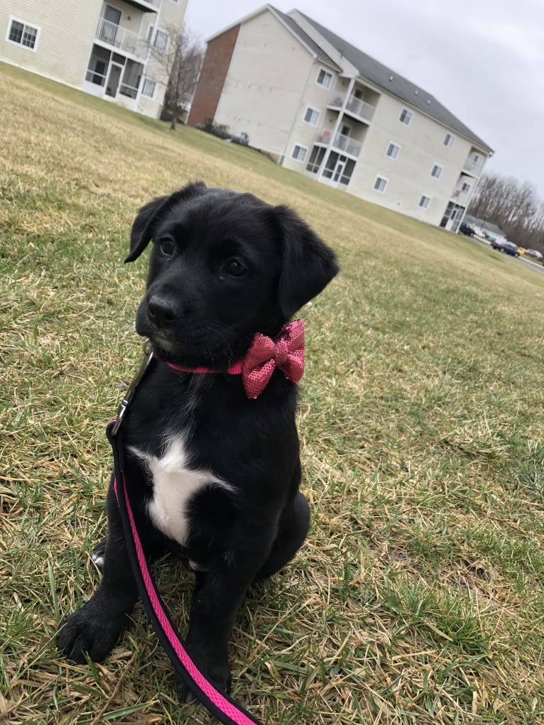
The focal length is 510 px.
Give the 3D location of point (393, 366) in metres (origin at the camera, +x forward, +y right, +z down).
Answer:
(4.92, 1.17, 0.03)

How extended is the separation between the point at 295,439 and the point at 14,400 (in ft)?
5.51

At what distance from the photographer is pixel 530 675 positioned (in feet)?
6.75

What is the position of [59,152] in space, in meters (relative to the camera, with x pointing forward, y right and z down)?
(7.62, -3.19, -3.16)

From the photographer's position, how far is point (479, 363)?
19.5 feet

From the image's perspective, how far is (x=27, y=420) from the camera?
8.21 ft

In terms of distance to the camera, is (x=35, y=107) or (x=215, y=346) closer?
(x=215, y=346)

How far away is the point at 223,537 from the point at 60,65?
38575mm

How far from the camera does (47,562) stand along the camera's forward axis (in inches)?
73.0

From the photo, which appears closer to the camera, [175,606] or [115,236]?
[175,606]

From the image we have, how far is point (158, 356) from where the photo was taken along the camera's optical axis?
1.61 metres

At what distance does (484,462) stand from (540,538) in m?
0.74

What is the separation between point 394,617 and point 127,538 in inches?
50.4

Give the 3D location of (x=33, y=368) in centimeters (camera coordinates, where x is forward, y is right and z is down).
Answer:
(290, -136, 4)

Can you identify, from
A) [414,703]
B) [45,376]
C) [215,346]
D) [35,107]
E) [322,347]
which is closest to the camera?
[215,346]

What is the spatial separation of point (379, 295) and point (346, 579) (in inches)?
236

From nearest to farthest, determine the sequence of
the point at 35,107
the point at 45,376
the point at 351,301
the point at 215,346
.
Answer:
the point at 215,346, the point at 45,376, the point at 351,301, the point at 35,107

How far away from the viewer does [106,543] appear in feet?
5.53

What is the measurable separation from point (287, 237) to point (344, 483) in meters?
1.71

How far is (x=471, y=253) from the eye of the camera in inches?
1238

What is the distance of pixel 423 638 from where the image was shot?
2104mm

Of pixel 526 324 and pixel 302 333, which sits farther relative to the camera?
pixel 526 324

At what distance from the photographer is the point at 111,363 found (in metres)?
3.25
